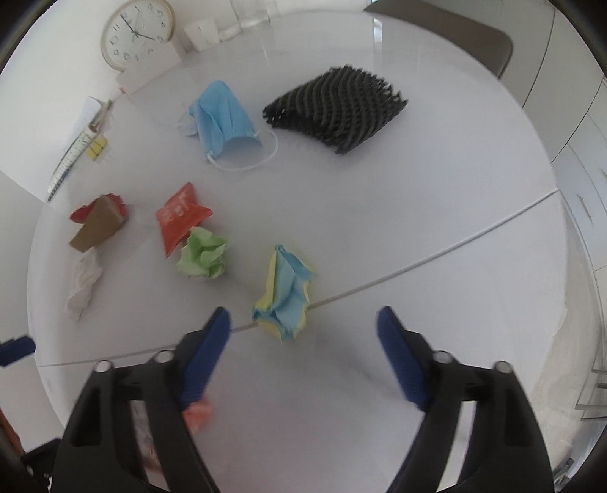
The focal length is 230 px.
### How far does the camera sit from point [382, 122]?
Roughly 19.7 cm.

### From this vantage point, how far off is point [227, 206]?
Roughly 20.6 cm.

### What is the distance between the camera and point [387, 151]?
Roughly 19.7 cm.

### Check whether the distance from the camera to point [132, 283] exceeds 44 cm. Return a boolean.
False

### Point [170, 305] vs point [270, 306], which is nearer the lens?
Point [270, 306].

